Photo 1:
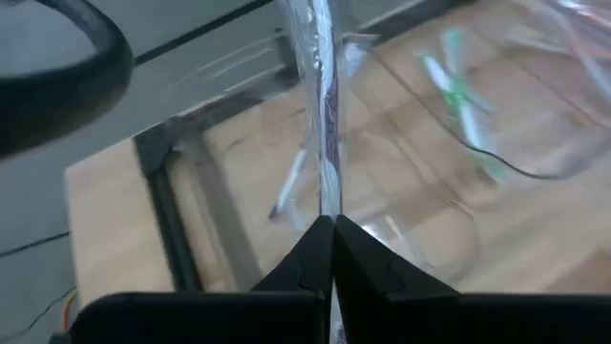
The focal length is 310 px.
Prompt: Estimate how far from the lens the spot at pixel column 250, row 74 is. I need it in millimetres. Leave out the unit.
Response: 401

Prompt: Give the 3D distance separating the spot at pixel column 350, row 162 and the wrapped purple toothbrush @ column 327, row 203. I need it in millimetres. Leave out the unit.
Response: 241

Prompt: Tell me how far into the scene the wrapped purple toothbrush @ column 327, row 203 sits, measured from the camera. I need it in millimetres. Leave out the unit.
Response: 107

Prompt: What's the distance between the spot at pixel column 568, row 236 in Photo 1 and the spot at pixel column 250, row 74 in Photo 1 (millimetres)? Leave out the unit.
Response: 384

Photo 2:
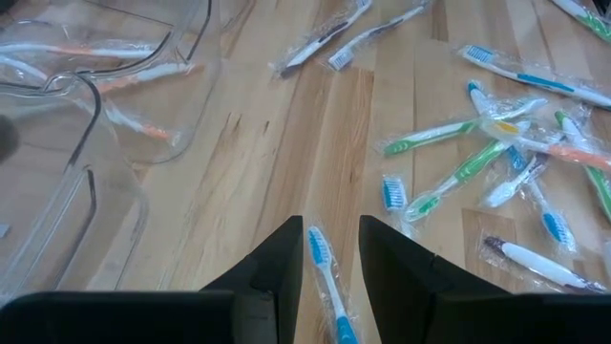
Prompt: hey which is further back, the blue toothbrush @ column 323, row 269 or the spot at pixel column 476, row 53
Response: spot at pixel column 476, row 53

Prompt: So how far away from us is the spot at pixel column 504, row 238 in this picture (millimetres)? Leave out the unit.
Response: 251

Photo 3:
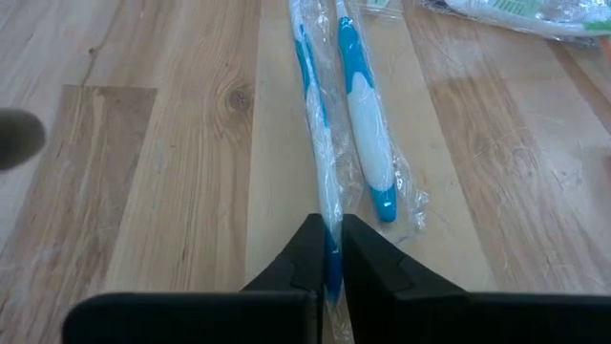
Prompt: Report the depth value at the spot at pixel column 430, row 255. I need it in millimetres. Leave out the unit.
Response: 104

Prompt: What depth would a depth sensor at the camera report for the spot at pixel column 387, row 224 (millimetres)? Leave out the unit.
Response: 102

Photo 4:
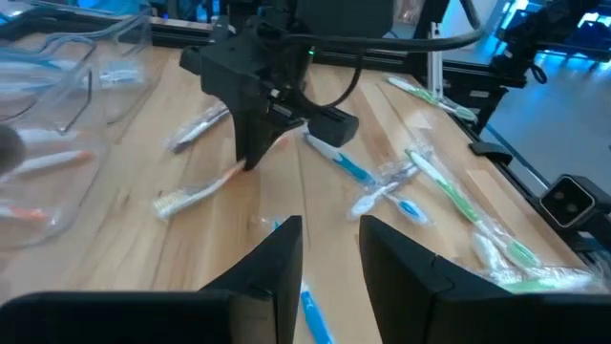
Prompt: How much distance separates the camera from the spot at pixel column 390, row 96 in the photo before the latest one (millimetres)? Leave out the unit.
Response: 137

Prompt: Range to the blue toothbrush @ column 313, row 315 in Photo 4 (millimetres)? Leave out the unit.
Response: 218

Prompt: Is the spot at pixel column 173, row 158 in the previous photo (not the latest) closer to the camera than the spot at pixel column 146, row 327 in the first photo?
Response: No.

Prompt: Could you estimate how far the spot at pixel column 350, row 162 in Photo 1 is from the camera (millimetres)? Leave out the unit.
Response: 343

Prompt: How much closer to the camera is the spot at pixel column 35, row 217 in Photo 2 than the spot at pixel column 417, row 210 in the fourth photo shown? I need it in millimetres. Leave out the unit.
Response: 85

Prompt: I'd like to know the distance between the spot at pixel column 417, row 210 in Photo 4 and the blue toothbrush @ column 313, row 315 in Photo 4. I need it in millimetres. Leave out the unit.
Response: 153

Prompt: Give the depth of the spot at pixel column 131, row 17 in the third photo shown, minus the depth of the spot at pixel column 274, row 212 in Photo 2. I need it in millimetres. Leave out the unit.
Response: -100

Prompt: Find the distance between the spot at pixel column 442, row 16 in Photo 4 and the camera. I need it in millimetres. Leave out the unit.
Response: 592

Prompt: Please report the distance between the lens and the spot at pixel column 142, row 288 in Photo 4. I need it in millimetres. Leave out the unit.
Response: 221

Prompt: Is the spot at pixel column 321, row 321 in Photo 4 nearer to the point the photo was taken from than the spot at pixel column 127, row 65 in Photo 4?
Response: Yes.

